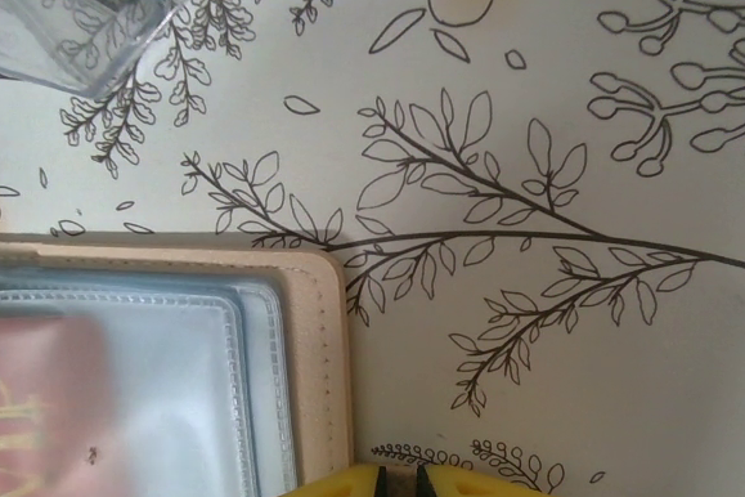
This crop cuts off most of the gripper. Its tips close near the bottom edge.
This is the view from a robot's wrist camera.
What's the left-right separation from the fingertips to the card holder @ (321, 359)?
Answer: left: 1.5 centimetres
Self-check: in my camera frame, up or down to aim at the card holder @ (321, 359)?
Answer: up
